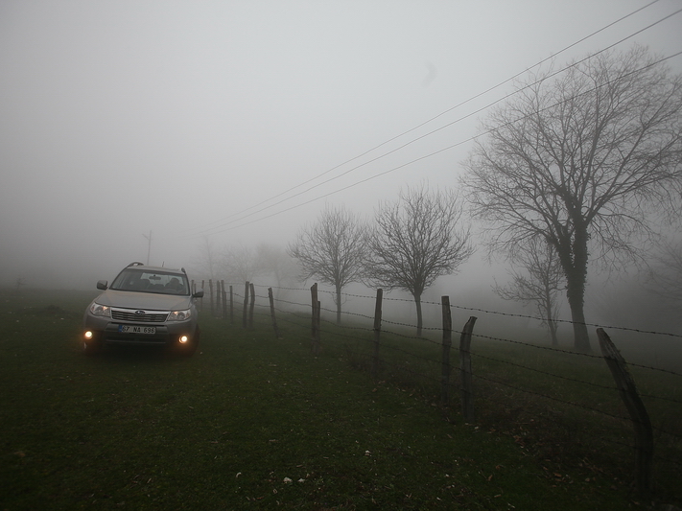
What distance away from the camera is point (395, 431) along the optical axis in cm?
461

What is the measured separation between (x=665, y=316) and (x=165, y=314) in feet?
116

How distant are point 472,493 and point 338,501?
1486mm

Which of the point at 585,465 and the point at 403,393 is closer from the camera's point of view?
the point at 585,465

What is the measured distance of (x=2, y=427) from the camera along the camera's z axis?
341 cm

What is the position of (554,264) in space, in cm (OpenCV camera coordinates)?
(1210, 52, 1838)

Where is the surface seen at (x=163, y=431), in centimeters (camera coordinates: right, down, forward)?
(-225, 224, 385)

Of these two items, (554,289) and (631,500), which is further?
(554,289)

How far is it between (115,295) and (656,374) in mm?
16533

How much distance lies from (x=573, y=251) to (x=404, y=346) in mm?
10232

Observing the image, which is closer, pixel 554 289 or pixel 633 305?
pixel 554 289

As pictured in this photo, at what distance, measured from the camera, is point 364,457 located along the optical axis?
12.5 ft

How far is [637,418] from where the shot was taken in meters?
3.75

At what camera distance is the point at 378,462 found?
12.3 ft

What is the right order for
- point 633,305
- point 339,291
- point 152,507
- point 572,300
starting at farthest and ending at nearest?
point 633,305 > point 339,291 > point 572,300 > point 152,507

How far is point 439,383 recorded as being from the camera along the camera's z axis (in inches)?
257

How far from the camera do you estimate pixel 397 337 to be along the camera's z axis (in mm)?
13585

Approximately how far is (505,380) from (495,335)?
22.0m

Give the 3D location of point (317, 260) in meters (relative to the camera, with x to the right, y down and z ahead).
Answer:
(-1.65, 0.36, 21.41)

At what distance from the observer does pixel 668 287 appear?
2116 centimetres

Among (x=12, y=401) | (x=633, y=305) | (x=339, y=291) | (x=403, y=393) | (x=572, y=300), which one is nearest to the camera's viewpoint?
(x=12, y=401)

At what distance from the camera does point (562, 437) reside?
467 centimetres

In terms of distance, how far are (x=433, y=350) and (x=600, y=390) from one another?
435cm
